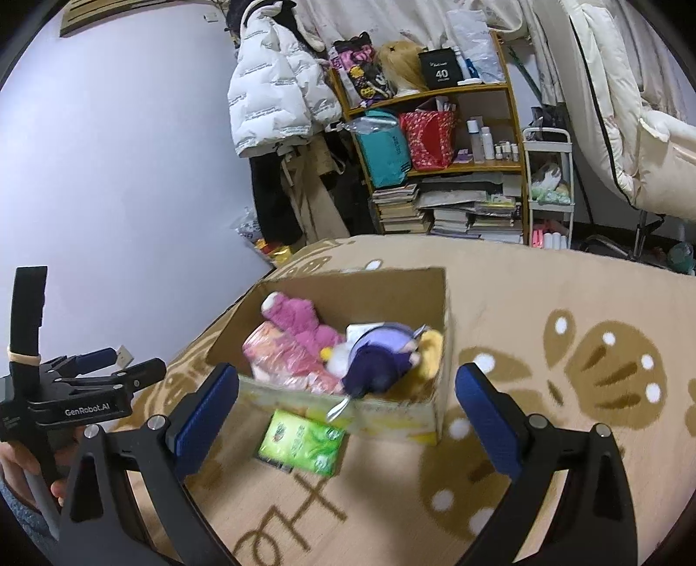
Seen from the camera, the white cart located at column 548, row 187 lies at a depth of 29.5 inches.
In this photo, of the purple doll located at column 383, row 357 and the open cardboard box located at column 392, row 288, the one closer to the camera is the purple doll.
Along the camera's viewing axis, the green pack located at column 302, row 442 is 9.0 inches out.
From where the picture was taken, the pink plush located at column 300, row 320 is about 12.2 inches away.
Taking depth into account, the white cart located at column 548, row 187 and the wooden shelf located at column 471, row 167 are 12.7 inches apart.
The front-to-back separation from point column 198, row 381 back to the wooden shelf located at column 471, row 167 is 19.3 inches.
